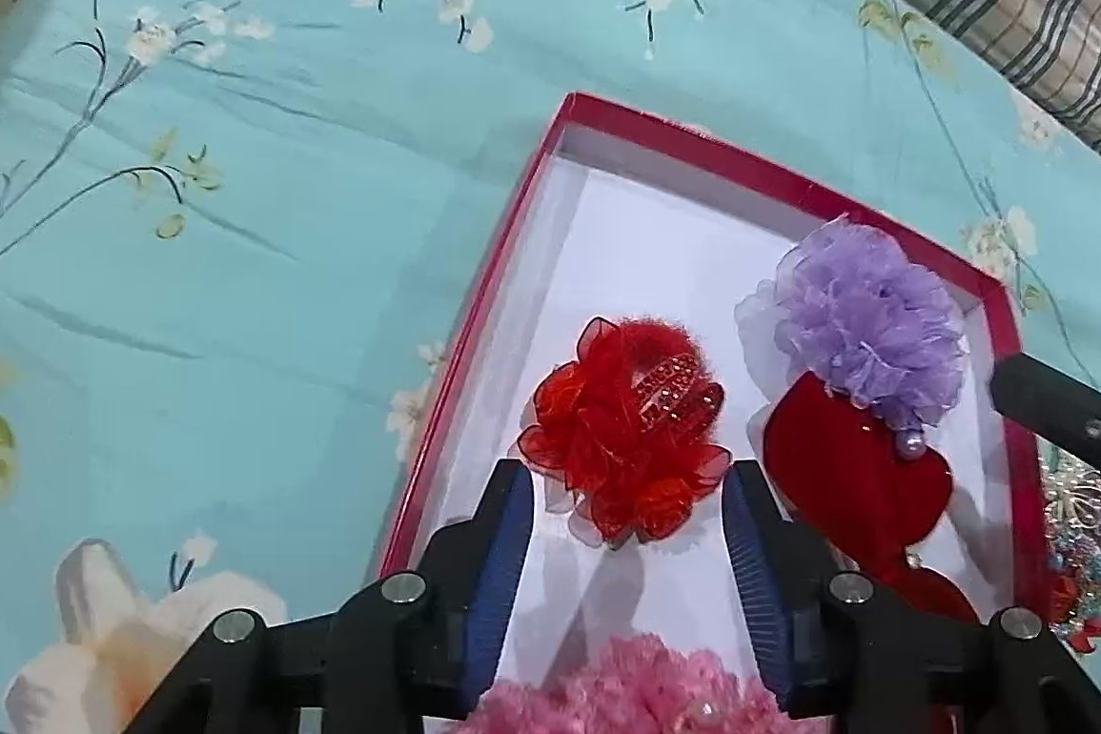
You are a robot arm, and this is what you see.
Q: A hand reaching in from which edge of the photo is less likely to knock the purple scrunchie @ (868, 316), left or right?
A: left
Q: If this photo is mirrored horizontally, which side of the red organza flower @ (624, 416) will the purple scrunchie be on, right or left?
A: left
